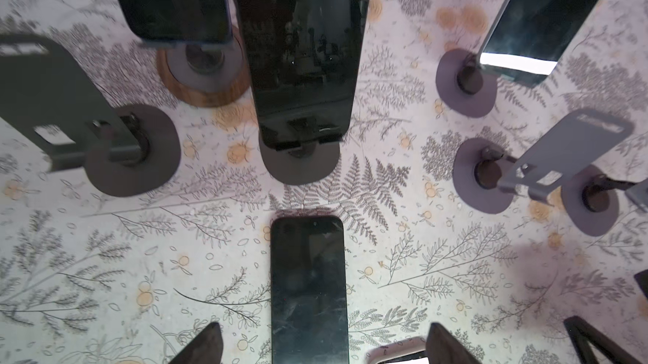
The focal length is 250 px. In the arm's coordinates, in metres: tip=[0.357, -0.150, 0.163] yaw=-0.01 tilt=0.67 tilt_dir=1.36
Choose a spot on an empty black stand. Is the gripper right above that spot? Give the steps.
Empty black stand: at (58, 96)
Going straight down, the gripper lands at: (299, 282)
Error right in the image: about -0.149 m
Error up in the image: about 0.115 m
Image right, in the arm's axes = (cos(yaw), sin(yaw)) = (cos(-0.01), sin(-0.01)) = (1.000, -0.010)
Image up, in the arm's axes = (-sin(yaw), cos(yaw)) = (0.010, 1.000)
Move = error right * image right + error up * image up = -0.149 * (1.000, -0.010) + 0.115 * (0.010, 1.000) = (-0.148, 0.116) m
New position = tip + move = (0.357, -0.150) + (-0.148, 0.116) = (0.209, -0.034) m
Distance to move = sqrt((-0.148)^2 + 0.116^2) = 0.188 m
Lined up (within 0.02 m)? 0.188 >= 0.02, so no
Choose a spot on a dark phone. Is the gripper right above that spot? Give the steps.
Dark phone: at (308, 307)
Going straight down, the gripper lands at: (299, 282)
Error right in the image: about 0.009 m
Error up in the image: about -0.021 m
Image right, in the arm's axes = (cos(yaw), sin(yaw)) = (cos(-0.01), sin(-0.01)) = (1.000, -0.010)
Image up, in the arm's axes = (-sin(yaw), cos(yaw)) = (0.010, 1.000)
Move = error right * image right + error up * image up = 0.009 * (1.000, -0.010) + (-0.021) * (0.010, 1.000) = (0.009, -0.021) m
New position = tip + move = (0.357, -0.150) + (0.009, -0.021) = (0.366, -0.171) m
Distance to move = sqrt(0.009^2 + (-0.021)^2) = 0.023 m
Lined up (within 0.02 m)? 0.023 >= 0.02, so no
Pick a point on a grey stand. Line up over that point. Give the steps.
Grey stand: at (482, 100)
Going straight down, the gripper lands at: (299, 282)
Error right in the image: about 0.223 m
Error up in the image: about 0.197 m
Image right, in the arm's axes = (cos(yaw), sin(yaw)) = (cos(-0.01), sin(-0.01)) = (1.000, -0.010)
Image up, in the arm's axes = (-sin(yaw), cos(yaw)) = (0.010, 1.000)
Move = error right * image right + error up * image up = 0.223 * (1.000, -0.010) + 0.197 * (0.010, 1.000) = (0.225, 0.195) m
New position = tip + move = (0.357, -0.150) + (0.225, 0.195) = (0.582, 0.045) m
Distance to move = sqrt(0.225^2 + 0.195^2) = 0.298 m
Lined up already (within 0.02 m)? 0.298 >= 0.02, so no
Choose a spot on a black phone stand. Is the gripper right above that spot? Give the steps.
Black phone stand: at (301, 167)
Going straight down, the gripper lands at: (299, 282)
Error right in the image: about 0.000 m
Error up in the image: about 0.106 m
Image right, in the arm's axes = (cos(yaw), sin(yaw)) = (cos(-0.01), sin(-0.01)) = (1.000, -0.010)
Image up, in the arm's axes = (-sin(yaw), cos(yaw)) = (0.010, 1.000)
Move = error right * image right + error up * image up = 0.000 * (1.000, -0.010) + 0.106 * (0.010, 1.000) = (0.001, 0.106) m
New position = tip + move = (0.357, -0.150) + (0.001, 0.106) = (0.358, -0.044) m
Distance to move = sqrt(0.001^2 + 0.106^2) = 0.106 m
Lined up (within 0.02 m)? 0.106 >= 0.02, so no
